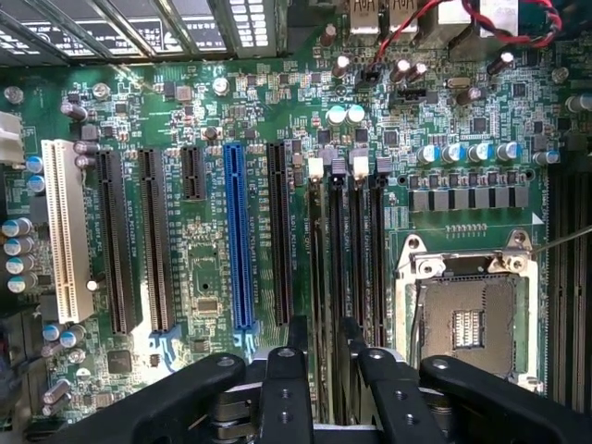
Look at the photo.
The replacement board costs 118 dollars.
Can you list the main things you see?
Circuit board, expansion slots, memory slots, processor socket, capacitors, wires, black gripper fingers

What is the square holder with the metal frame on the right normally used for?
Holding a computer processor

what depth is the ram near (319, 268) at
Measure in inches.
7.3 inches

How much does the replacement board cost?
118 dollars

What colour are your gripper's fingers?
Black

